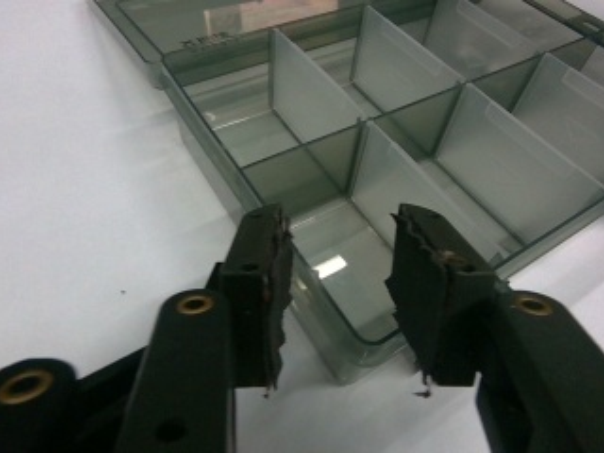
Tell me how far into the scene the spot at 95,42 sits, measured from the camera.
22.7 centimeters

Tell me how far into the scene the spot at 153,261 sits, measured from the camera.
15.1 centimeters

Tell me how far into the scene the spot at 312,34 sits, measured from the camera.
18.5 centimeters

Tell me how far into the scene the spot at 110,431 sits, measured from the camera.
6.1 centimeters

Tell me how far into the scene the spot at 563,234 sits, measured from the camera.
12.4 centimeters

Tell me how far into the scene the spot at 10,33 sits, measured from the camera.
22.7 centimeters

